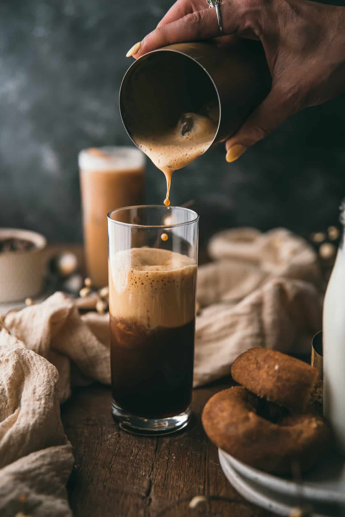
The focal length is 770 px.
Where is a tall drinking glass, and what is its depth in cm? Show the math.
Position in the image: (152, 316)
Edge pixels: (151, 434), (152, 206)
Size in pixels = sqrt((152 - 151)^2 + (434 - 206)^2) = 228 px
Actual size: about 14.9 cm
Distance from the camera = focal length * actual size / size in pixels = 770 * 14.9 / 228 = 50.3 cm
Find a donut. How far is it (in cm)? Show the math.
Position in the image: (264, 434)
Edge pixels: (203, 412), (325, 451)
Size in pixels = sqrt((325 - 203)^2 + (451 - 412)^2) = 128 px
Actual size: about 7.4 cm
Distance from the camera = focal length * actual size / size in pixels = 770 * 7.4 / 128 = 44.5 cm
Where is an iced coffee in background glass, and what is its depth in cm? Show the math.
Position in the image: (106, 196)
Edge pixels: (92, 283), (117, 147)
Size in pixels = sqrt((117 - 92)^2 + (283 - 147)^2) = 138 px
Actual size: about 13.7 cm
Distance from the camera = focal length * actual size / size in pixels = 770 * 13.7 / 138 = 76.4 cm
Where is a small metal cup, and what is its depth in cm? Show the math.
Position in the image: (194, 86)
Edge pixels: (119, 101), (268, 70)
Size in pixels = sqrt((268 - 119)^2 + (101 - 70)^2) = 152 px
Actual size: about 10.2 cm
Distance from the camera = focal length * actual size / size in pixels = 770 * 10.2 / 152 = 51.7 cm
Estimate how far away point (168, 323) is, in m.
0.495
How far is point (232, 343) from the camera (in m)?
0.590
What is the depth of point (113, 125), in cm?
88.6
